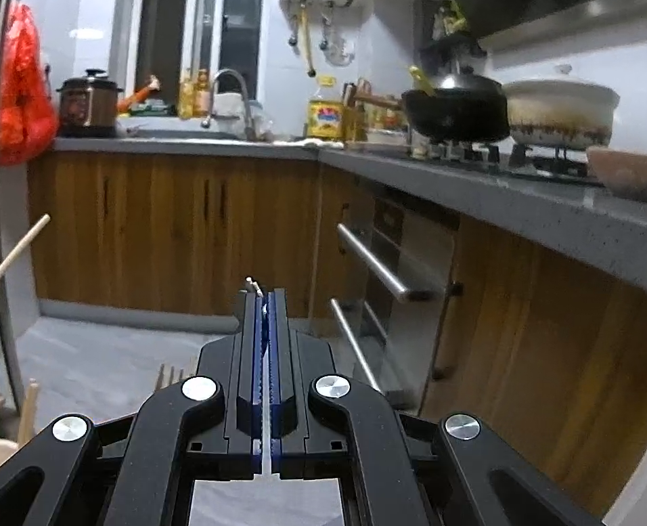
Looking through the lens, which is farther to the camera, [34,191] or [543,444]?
[34,191]

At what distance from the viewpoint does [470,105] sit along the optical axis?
3.015 feet

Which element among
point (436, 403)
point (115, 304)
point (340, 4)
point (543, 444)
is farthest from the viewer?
point (340, 4)

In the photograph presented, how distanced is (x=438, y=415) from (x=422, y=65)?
158.9 centimetres

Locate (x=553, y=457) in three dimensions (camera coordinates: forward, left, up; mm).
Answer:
(319, -220, -188)

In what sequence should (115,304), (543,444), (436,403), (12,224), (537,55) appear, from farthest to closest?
1. (115,304)
2. (12,224)
3. (537,55)
4. (436,403)
5. (543,444)

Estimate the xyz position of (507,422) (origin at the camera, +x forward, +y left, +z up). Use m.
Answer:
(0.404, -0.205, -0.178)

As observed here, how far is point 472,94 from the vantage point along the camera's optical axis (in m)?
0.902

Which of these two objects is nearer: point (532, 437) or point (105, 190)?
point (532, 437)

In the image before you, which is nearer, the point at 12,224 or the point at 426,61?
the point at 12,224

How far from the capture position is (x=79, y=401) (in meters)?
1.106

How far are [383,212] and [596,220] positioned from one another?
0.608 m

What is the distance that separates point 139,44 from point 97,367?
1665 mm

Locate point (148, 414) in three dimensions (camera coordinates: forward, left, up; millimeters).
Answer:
(73, 33, -31)

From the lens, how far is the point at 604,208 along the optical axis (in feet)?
0.900

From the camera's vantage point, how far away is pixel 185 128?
1.874 meters

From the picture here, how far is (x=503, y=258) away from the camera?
44.4 centimetres

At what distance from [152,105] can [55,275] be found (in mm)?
993

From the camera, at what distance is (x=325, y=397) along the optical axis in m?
0.081

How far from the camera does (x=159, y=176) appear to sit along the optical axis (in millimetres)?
1444

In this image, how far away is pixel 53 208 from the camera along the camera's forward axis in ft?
4.583

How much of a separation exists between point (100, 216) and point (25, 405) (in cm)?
145.8

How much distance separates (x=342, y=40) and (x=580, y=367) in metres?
1.994
